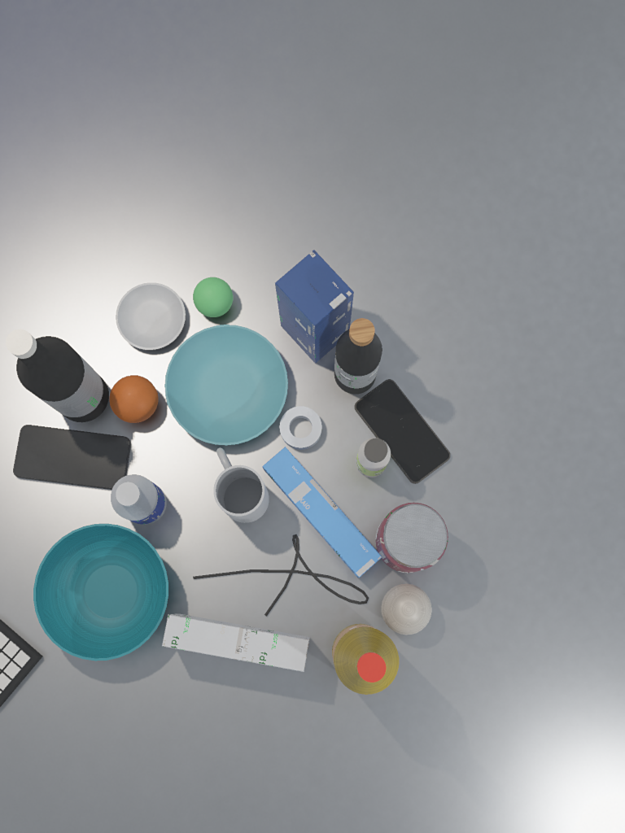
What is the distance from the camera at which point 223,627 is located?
124.9 centimetres

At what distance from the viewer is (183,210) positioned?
1452 mm

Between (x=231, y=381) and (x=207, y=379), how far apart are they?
0.035m

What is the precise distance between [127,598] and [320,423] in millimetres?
356

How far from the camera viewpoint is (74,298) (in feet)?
4.686

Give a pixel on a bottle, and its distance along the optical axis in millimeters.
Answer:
(138, 499), 1252 millimeters

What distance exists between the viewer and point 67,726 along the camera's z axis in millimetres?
1321

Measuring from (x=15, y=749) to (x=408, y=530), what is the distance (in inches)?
23.72

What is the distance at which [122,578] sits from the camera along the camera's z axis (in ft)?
4.434

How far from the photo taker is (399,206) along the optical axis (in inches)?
57.11

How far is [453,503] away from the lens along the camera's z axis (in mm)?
1371

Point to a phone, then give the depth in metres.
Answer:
(402, 431), 1.382 metres

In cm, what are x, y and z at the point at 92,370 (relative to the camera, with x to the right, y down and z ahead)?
(-29.2, -6.1, 131.2)

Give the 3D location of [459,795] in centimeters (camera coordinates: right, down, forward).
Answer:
(19.3, 50.0, 130.2)

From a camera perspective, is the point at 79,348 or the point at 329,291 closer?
the point at 329,291

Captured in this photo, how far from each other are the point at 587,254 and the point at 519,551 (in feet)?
1.454

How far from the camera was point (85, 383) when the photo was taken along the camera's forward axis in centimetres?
126.5

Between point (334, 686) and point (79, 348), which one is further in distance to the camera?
point (79, 348)

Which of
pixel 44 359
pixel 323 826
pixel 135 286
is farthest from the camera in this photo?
pixel 135 286
